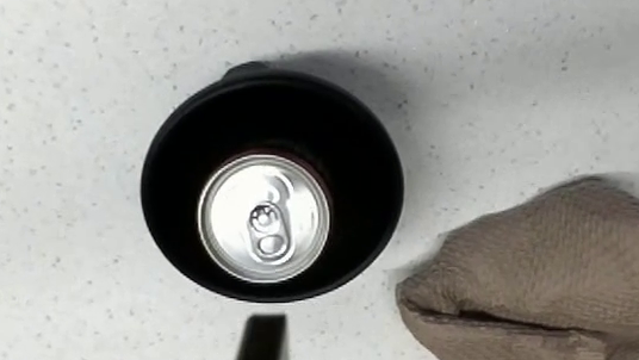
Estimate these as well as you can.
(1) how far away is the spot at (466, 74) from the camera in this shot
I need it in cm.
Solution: 44.7
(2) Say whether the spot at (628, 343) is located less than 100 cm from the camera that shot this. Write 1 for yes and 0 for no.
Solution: 1
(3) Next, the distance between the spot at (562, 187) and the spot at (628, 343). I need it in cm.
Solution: 10.7
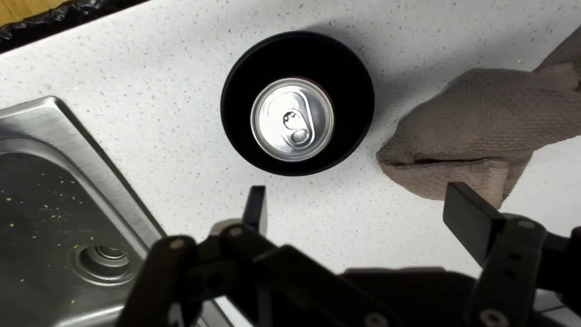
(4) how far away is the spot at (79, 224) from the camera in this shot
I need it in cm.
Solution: 53.6
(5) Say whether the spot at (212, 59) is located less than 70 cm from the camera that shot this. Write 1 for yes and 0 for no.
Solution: 1
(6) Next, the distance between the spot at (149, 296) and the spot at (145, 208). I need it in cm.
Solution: 32.8
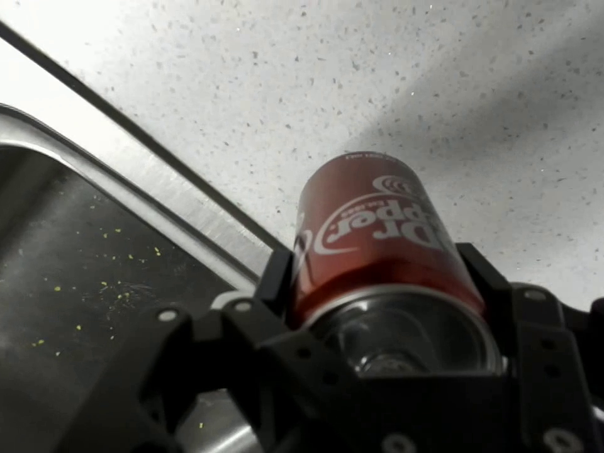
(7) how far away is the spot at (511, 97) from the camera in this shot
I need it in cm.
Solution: 25.0
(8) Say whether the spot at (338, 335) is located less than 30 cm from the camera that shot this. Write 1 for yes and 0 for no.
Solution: 1
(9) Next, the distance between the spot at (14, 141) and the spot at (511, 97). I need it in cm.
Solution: 27.4
